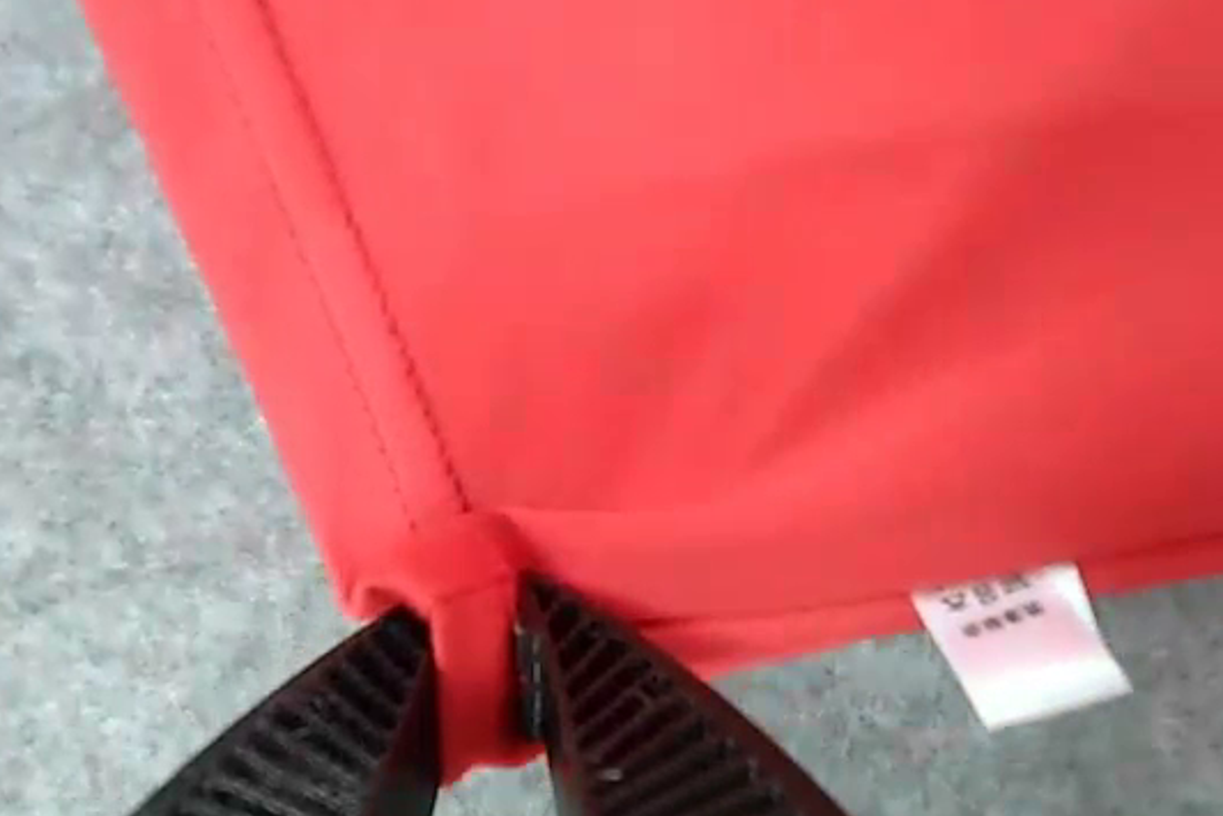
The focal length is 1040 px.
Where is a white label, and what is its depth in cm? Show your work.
Pixel: (1019, 640)
Edge pixels: (948, 664), (1097, 624)
Size in pixels = √((1097 - 948)² + (664 - 624)²) = 154 px
Real size ≈ 1.7 cm
Depth = focal length × real size / size in pixels = 1040 × 1.7 / 154 = 11.5 cm
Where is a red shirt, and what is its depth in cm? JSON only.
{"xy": [750, 228], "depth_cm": 11.9}
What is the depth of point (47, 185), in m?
0.124
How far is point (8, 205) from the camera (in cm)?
12.4
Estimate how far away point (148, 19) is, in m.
0.116
